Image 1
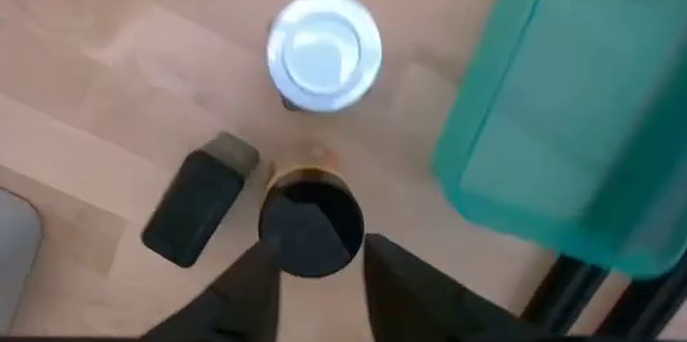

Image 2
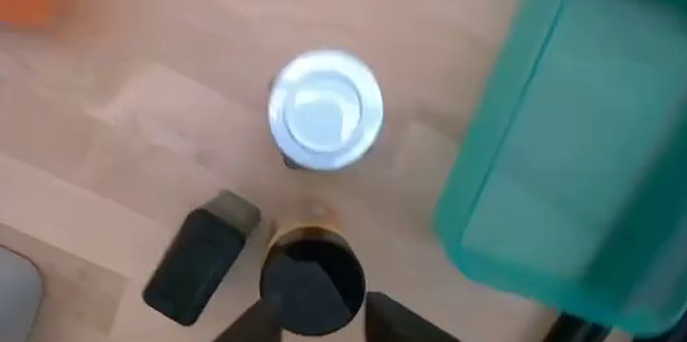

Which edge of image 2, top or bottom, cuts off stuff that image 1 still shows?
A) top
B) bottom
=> B
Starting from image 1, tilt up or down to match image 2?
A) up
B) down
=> A
